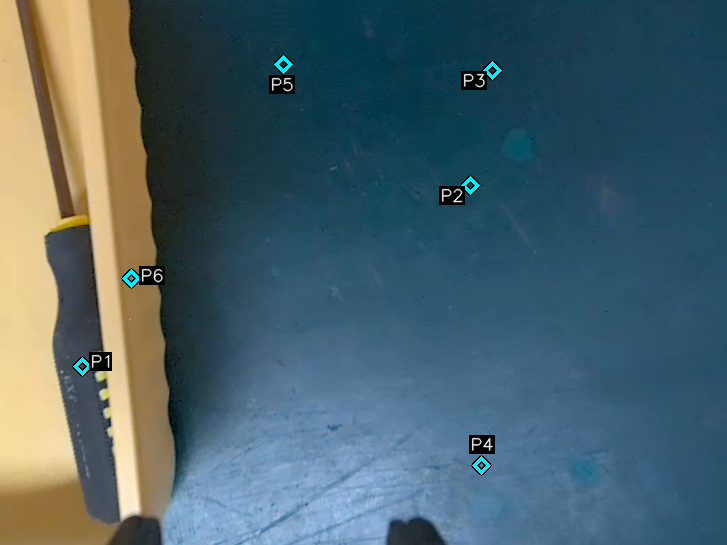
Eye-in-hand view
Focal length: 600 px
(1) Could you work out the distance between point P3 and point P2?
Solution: Around 3.8 cm
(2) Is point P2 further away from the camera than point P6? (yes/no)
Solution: Yes
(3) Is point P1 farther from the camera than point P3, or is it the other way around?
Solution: Point P3
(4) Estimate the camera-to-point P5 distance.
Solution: Around 21.4 cm
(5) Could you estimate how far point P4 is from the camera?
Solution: Around 23.1 cm
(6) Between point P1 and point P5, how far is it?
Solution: Around 12.1 cm
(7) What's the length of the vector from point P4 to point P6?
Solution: Around 13.8 cm
